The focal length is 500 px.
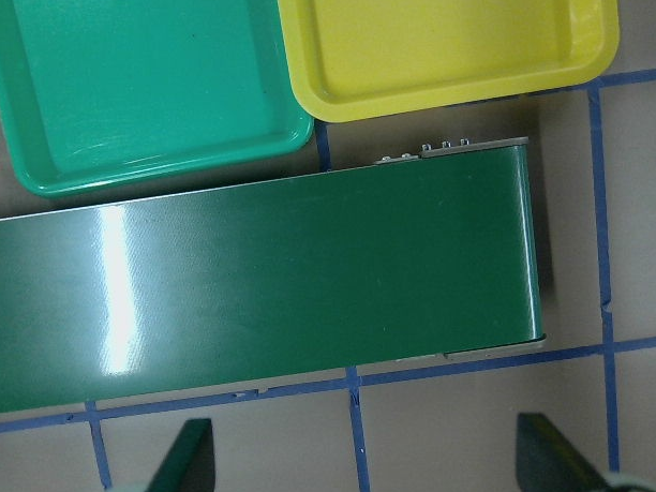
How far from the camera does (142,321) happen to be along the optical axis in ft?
1.251

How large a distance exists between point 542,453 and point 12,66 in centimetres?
46.8

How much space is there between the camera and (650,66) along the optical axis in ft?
1.395

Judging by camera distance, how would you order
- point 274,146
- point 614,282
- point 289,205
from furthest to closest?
point 614,282, point 274,146, point 289,205

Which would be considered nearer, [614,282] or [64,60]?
[64,60]

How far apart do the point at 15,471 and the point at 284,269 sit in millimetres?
343

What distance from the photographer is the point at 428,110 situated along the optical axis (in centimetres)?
42.8

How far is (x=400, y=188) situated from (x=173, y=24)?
0.776 feet

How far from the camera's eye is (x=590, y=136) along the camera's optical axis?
0.433 metres

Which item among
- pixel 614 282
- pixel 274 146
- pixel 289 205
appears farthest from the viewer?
pixel 614 282

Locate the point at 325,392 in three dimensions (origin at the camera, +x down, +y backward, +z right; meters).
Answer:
(0.136, -0.461, -0.003)

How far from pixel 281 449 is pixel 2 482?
0.886 ft

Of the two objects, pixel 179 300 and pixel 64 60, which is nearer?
pixel 179 300

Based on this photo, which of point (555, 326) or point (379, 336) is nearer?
point (379, 336)

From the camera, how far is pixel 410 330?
38.2 cm

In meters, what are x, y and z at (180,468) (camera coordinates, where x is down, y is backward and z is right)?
(0.052, -0.116, -0.034)

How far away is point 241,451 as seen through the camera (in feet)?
1.537

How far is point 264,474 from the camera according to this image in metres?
0.472

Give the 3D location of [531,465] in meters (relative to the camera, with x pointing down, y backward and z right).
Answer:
(0.060, -0.135, 0.055)

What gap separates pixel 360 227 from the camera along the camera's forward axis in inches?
14.68

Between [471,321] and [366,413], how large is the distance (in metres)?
0.148

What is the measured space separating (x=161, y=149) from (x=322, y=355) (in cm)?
22.2

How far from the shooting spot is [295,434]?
46.6cm
